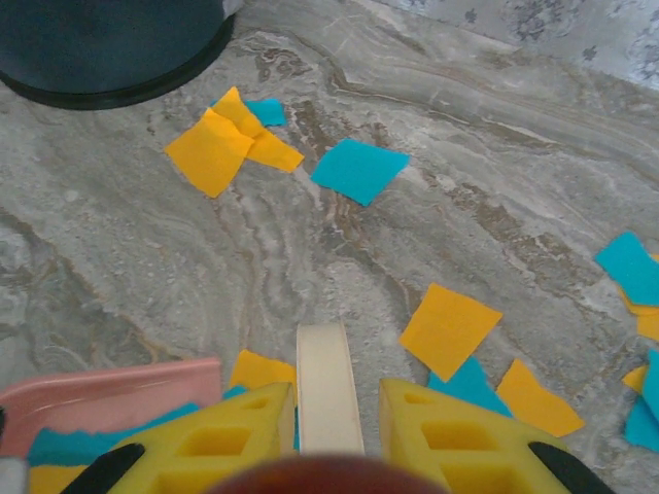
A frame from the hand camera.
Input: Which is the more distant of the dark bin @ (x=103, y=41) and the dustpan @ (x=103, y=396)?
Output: the dark bin
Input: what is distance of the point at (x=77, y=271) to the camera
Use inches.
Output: roughly 11.0 in
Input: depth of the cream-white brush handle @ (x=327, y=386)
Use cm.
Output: roughly 10.2 cm
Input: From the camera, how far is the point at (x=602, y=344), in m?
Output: roughly 0.262 m
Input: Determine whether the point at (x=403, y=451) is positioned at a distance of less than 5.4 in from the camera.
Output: yes
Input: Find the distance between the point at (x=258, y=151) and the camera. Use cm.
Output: roughly 32.9 cm
